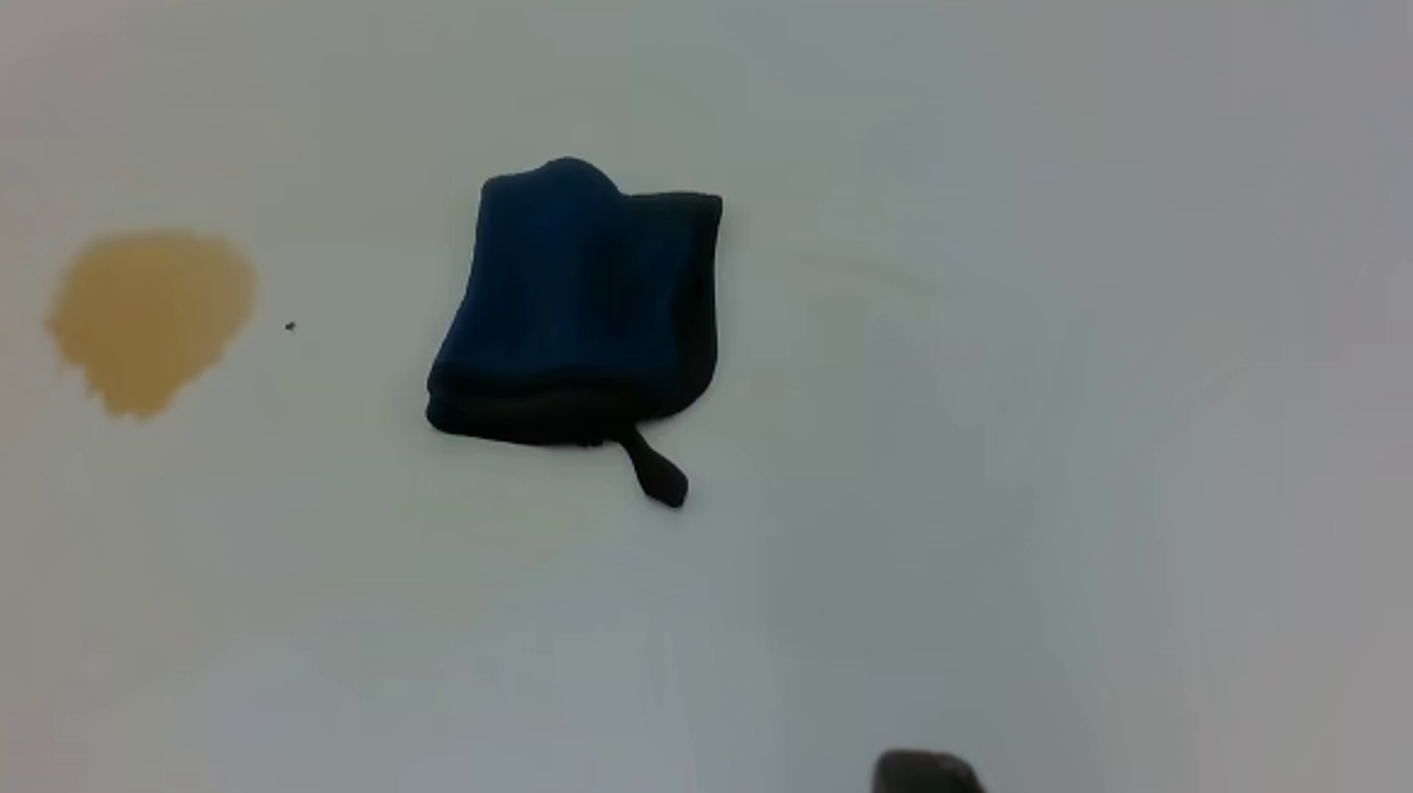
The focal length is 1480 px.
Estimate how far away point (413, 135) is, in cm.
64.7
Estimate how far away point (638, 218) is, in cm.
59.7
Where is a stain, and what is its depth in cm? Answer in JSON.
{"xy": [152, 303], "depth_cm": 60.8}
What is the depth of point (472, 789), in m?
0.483
